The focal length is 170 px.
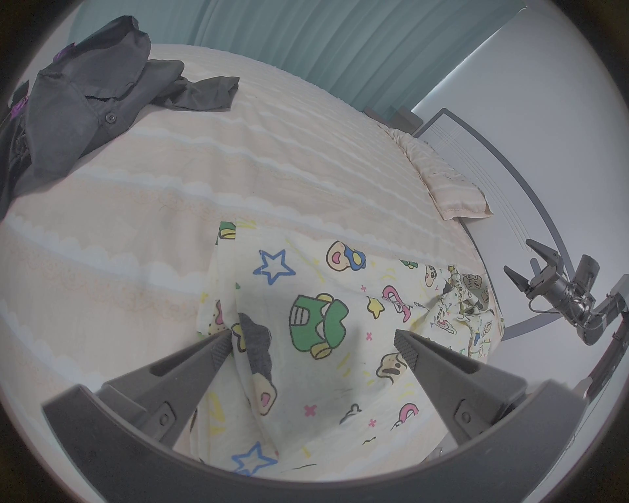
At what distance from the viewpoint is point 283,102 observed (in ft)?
1.057

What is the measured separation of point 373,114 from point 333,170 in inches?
58.45

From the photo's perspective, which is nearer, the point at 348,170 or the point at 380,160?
the point at 348,170

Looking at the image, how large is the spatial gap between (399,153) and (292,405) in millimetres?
943

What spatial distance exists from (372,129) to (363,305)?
904mm

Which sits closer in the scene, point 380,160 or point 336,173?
point 336,173

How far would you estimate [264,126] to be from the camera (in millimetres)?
223

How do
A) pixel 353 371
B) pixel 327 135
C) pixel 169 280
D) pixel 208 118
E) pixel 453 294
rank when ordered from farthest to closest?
pixel 327 135, pixel 453 294, pixel 208 118, pixel 353 371, pixel 169 280

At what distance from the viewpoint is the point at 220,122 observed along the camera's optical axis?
0.180 metres

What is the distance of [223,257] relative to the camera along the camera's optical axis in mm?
113

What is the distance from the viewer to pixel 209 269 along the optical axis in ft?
0.345

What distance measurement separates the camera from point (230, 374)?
0.081 m

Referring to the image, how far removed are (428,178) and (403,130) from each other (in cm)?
91.8

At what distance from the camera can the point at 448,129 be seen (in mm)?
822

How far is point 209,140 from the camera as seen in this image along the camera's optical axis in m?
0.156

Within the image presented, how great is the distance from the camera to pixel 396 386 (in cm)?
12.6

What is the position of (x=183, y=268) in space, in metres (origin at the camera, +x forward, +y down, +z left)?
(0.096, 0.011, 0.087)

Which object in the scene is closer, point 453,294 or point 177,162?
point 177,162

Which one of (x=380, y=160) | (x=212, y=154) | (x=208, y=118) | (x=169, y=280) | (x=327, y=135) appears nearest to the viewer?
(x=169, y=280)

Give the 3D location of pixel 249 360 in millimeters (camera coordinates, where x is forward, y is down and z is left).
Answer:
(84, 63, 37)

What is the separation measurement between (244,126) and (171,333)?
258 millimetres

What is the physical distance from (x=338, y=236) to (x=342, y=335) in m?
0.104

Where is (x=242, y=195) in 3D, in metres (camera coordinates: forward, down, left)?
(0.146, -0.052, 0.066)
